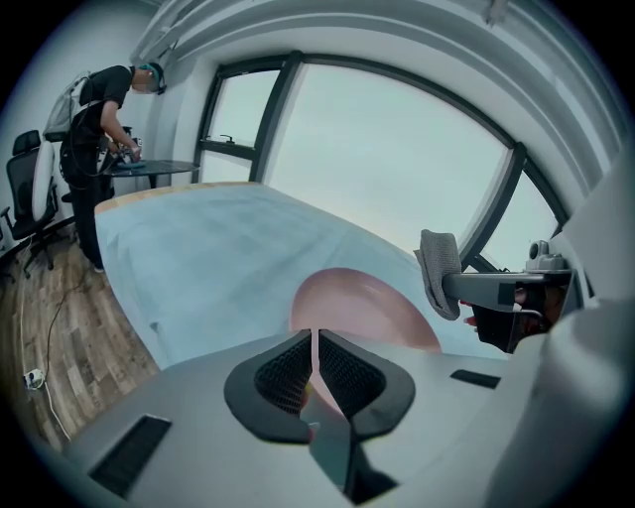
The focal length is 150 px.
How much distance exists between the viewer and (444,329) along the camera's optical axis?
0.914 feet

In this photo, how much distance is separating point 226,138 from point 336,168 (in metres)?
1.171

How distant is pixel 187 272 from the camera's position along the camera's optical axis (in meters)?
0.175

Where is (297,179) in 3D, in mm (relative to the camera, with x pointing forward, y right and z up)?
(1046, -155, 571)

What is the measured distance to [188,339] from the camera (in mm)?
112

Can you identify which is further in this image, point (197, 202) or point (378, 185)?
point (378, 185)

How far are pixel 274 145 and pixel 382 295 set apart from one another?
1.277 m

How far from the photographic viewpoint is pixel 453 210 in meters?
0.754

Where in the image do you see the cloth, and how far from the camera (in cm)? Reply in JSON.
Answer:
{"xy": [439, 271], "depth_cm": 14.0}

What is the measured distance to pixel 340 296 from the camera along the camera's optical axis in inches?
10.03

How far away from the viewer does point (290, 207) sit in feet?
1.932

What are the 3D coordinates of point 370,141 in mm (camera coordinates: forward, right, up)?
(783, 332, 718)

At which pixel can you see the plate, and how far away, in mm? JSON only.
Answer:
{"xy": [369, 305], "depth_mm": 264}

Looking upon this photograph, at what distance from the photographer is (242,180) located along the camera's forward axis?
1.196 m

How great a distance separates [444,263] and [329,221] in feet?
1.692

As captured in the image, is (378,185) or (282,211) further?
(378,185)

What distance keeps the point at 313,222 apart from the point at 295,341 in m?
0.476

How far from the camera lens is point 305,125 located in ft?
2.862

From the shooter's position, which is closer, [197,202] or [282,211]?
[197,202]
